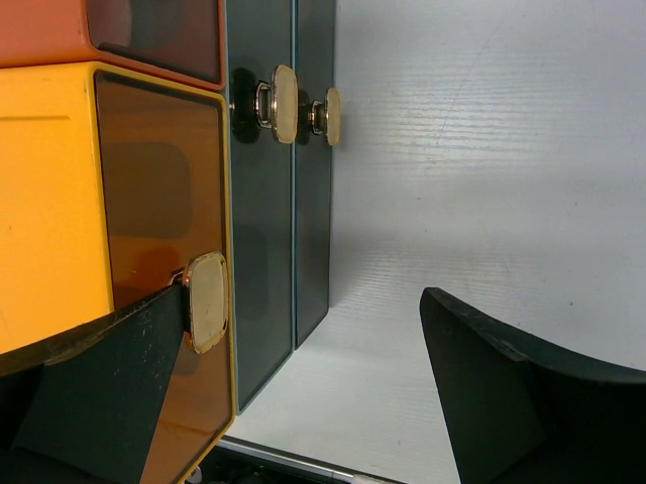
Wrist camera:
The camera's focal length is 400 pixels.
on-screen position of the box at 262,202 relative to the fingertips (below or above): Above.
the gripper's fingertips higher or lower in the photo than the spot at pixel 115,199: Lower.
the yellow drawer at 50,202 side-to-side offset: 8 centimetres to the left.
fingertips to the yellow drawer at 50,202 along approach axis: 1 centimetre.
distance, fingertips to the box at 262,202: 8 centimetres.
